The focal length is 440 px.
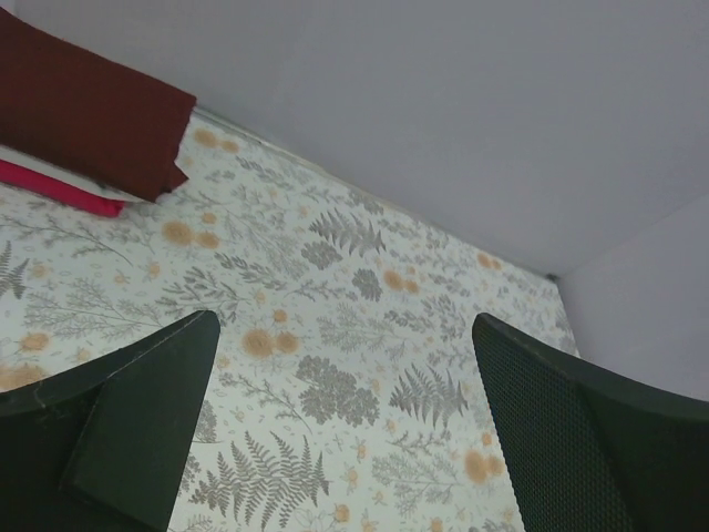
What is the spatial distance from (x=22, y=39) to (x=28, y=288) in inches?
12.76

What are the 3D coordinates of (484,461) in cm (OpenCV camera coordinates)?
(20.7, 28.5, 64.3)

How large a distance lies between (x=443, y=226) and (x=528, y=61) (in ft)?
1.237

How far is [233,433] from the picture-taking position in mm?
475

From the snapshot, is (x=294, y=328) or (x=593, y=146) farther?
(x=593, y=146)

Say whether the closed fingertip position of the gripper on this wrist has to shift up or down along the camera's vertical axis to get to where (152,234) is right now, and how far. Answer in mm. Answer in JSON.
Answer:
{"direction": "up", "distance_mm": 64}

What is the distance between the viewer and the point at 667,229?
90.4 centimetres

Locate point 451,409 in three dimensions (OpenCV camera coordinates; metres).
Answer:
(0.162, 0.213, 0.662)

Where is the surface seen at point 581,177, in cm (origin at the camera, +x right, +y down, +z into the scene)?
(45.8, -17.9, 83.8)

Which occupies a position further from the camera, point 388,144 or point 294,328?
point 388,144

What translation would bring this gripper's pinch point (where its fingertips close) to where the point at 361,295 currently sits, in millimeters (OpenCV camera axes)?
(27, 22, 542)

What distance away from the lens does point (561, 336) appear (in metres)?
0.948

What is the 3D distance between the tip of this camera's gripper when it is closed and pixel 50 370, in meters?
0.399

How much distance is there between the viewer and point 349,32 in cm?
63.9

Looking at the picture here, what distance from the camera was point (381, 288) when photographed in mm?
723

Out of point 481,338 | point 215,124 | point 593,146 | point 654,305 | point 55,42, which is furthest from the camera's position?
point 654,305

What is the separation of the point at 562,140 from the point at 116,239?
2.415 feet

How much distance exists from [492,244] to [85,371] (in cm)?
99.6

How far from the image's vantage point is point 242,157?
2.342 feet

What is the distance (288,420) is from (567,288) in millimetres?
835

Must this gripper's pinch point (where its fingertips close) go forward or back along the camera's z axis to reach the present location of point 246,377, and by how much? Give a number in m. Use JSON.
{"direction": "forward", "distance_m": 0.369}

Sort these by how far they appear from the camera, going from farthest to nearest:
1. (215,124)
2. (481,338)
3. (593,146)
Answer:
(593,146) → (215,124) → (481,338)

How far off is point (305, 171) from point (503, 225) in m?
0.457

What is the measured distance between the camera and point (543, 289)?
1.013 m

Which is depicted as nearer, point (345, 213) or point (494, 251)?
point (345, 213)

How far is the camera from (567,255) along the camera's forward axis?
1027 mm

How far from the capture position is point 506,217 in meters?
0.932
